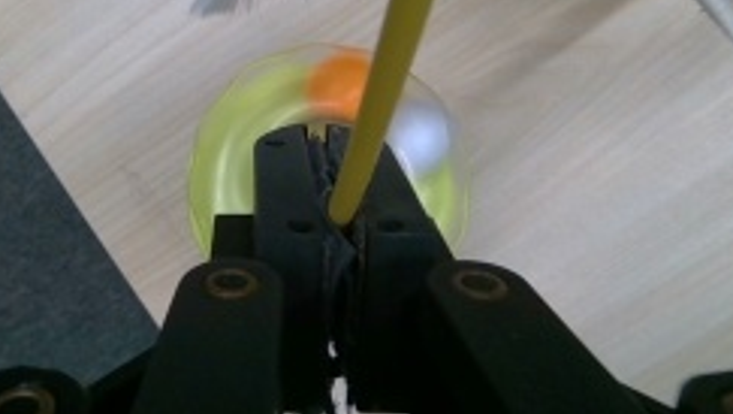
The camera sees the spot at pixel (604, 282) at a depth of 31.9cm.
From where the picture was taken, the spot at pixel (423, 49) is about 30.2cm away.
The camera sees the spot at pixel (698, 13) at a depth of 30.5cm.
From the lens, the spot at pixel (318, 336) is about 9.0cm away.
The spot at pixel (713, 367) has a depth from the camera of 32.5cm.
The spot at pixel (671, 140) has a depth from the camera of 31.2cm.
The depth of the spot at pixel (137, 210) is 30.6cm.
